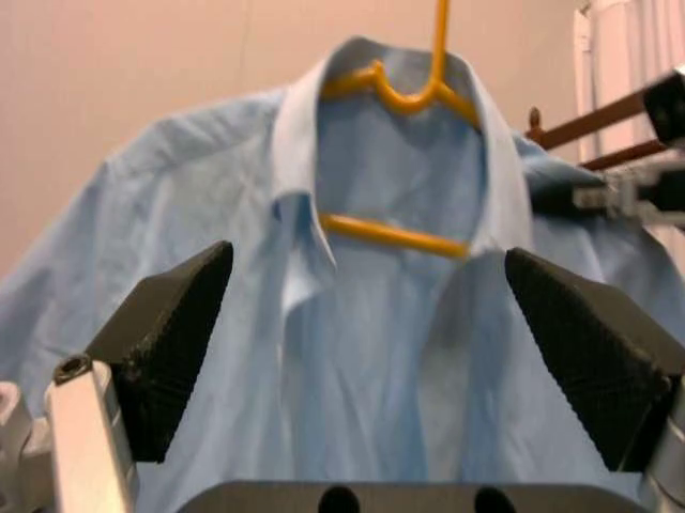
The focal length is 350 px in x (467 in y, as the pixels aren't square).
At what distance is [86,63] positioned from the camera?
585 millimetres

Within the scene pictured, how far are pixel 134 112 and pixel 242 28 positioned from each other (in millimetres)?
251

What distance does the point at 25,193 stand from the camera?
0.523 metres

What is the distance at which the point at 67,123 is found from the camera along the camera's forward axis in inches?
22.09

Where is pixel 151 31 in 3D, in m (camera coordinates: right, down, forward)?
(-0.350, -0.318, 0.637)

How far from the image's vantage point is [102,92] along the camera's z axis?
59.0 cm

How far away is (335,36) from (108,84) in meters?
0.479

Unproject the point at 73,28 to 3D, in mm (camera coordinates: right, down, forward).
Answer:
(-456, -297, 586)

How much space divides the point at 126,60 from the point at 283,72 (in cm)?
29.2

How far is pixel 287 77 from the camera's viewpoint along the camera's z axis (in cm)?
74.5

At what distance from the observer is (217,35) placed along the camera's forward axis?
68.8 cm

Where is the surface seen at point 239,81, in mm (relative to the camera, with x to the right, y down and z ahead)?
(-205, -271, 702)

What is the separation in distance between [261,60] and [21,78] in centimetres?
39.9

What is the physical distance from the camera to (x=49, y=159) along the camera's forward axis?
541 millimetres

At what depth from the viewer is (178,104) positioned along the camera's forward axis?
63.7 cm

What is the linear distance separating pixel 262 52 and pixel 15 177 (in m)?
0.455

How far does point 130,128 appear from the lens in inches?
23.60
